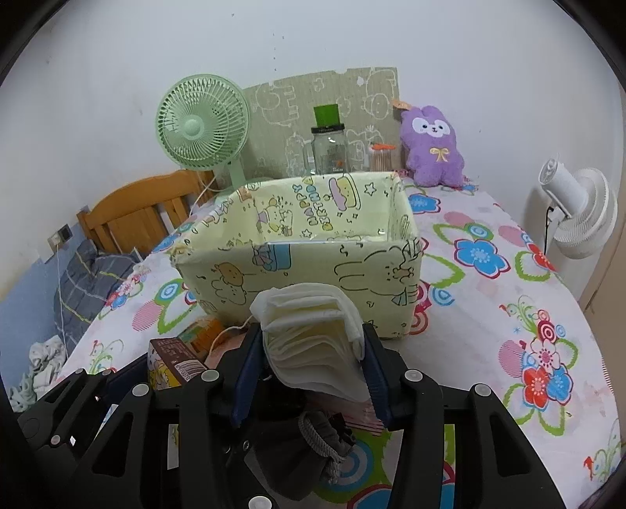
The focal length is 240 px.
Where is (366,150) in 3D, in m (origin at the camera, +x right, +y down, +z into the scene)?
(0.143, -0.307, 0.564)

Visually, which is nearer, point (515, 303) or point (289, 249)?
point (289, 249)

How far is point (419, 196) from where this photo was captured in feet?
1.348

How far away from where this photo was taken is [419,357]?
0.173 meters

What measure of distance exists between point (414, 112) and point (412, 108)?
20 mm

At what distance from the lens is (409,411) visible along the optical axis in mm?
63

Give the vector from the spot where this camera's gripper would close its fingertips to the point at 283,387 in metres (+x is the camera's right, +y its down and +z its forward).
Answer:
(-0.018, 0.037, 0.007)

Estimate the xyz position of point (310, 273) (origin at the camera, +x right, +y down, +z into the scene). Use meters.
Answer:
(0.000, 0.004, 0.160)

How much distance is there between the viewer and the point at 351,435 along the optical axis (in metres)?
0.121

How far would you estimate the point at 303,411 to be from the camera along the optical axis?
12.7 cm

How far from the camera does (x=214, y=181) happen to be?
2.179 ft

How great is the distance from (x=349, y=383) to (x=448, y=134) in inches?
21.51

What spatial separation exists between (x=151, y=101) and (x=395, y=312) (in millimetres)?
880

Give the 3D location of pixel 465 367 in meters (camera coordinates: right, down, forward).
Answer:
(0.124, 0.080, 0.153)

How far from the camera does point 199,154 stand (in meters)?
0.412

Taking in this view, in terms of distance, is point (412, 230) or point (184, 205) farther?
point (184, 205)

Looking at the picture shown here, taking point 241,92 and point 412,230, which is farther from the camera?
point 241,92

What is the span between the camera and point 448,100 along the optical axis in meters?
0.427

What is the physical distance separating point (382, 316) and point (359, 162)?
527mm

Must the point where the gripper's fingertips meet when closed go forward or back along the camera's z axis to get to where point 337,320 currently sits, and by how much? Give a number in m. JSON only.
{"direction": "back", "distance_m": 0.028}

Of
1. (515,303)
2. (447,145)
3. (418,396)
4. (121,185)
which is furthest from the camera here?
(121,185)

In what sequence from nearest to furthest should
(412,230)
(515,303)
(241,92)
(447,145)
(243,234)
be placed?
(412,230), (515,303), (243,234), (241,92), (447,145)

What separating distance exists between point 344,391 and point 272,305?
0.175 ft

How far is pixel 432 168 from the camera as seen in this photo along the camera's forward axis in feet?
1.388

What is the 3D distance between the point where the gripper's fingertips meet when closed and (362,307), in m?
0.055

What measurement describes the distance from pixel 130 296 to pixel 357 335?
15.27 inches

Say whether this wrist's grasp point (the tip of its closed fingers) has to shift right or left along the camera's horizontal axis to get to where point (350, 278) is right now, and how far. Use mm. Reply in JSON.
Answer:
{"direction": "right", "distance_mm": 25}
